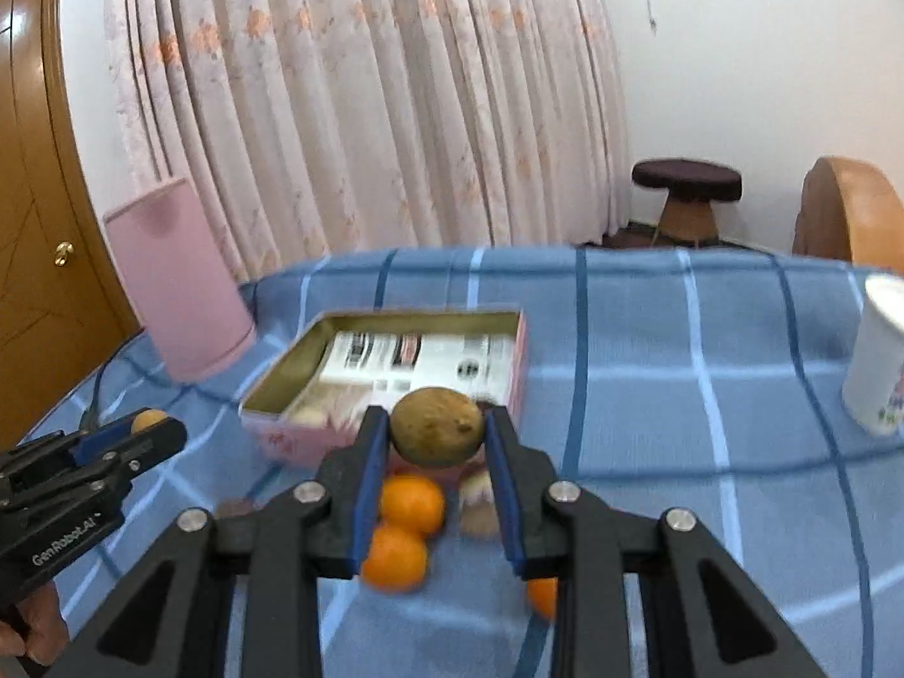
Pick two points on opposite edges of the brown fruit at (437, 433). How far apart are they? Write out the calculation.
Real size ≈ 2.6 cm
Edge pixels: (435, 386), (439, 471)
Apparent size = sqrt((439 - 435)^2 + (471 - 386)^2) = 85 px
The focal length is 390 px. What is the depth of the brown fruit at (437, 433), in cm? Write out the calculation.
Distance from the camera = focal length * real size / apparent size = 390 * 2.6 / 85 = 11.9 cm
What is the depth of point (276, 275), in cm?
49.9
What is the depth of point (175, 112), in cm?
74.9
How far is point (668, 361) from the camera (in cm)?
28.6
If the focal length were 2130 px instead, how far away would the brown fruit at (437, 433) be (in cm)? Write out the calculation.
Distance from the camera = focal length * real size / apparent size = 2130 * 2.6 / 85 = 65.2 cm
